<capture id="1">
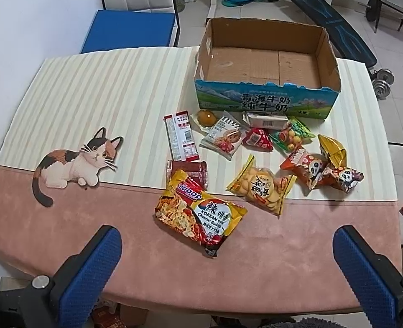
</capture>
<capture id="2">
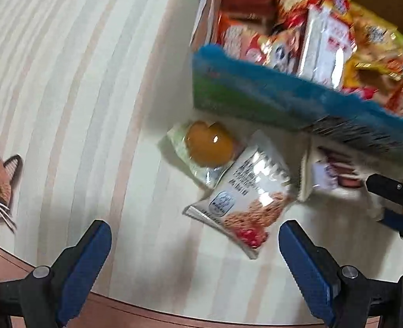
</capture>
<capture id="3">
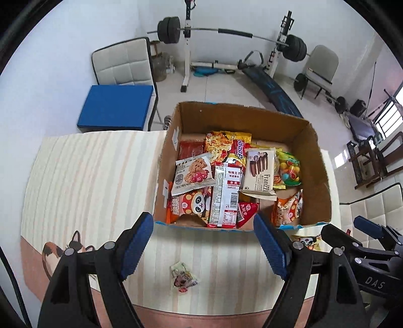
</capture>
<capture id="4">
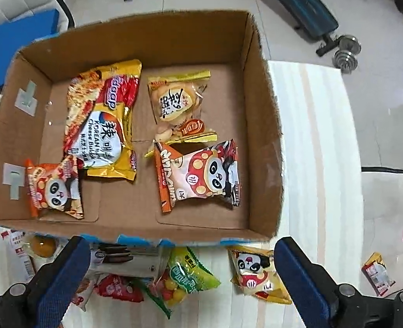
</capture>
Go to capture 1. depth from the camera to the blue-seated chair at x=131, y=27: 1113 mm
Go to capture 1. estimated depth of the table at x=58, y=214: 570 mm
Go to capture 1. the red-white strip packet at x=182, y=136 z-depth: 616 mm
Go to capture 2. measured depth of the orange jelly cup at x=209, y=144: 212 mm
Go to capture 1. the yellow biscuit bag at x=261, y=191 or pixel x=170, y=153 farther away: pixel x=170, y=153
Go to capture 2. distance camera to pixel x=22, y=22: 239 mm
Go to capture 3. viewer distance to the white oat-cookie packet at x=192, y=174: 289 mm
